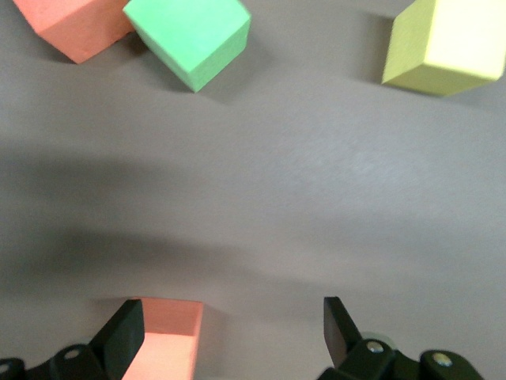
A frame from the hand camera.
distance from fingertips to the green cube at (198,36)	17.1 centimetres
the orange block at (81,28) left or right of hand	Left
the yellow block at (447,51) L/R of the fingertips	Right
the orange block at (81,28) offset from the fingertips along pointing direction	7.3 centimetres
